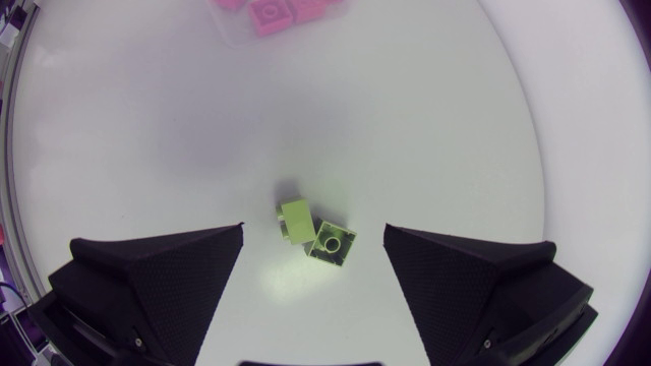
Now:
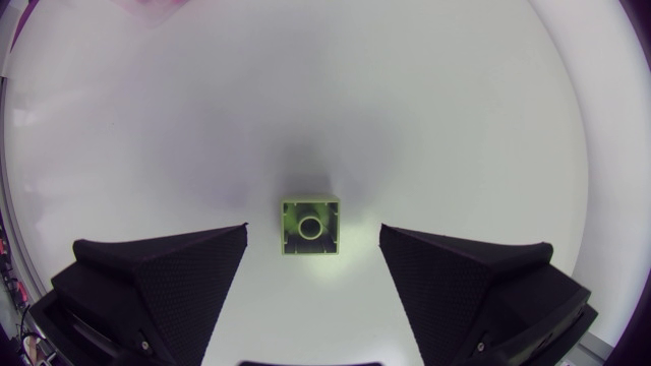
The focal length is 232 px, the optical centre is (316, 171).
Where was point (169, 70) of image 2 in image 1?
[242, 97]
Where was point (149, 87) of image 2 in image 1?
[220, 104]
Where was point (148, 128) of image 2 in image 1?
[212, 139]
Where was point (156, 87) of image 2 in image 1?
[227, 107]
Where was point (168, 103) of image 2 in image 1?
[237, 125]
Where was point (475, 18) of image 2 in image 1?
[473, 115]
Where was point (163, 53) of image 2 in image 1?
[239, 79]
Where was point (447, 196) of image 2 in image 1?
hidden
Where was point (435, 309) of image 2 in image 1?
on the gripper
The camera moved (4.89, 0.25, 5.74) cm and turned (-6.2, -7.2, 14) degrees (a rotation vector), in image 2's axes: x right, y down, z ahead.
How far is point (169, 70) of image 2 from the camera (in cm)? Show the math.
Match in image 1: (242, 97)
Lens distortion: too large to triangulate
Depth ≈ 13.0 cm
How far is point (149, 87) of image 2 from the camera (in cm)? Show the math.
Match in image 1: (220, 104)
Lens distortion: too large to triangulate
Depth ≈ 13.0 cm
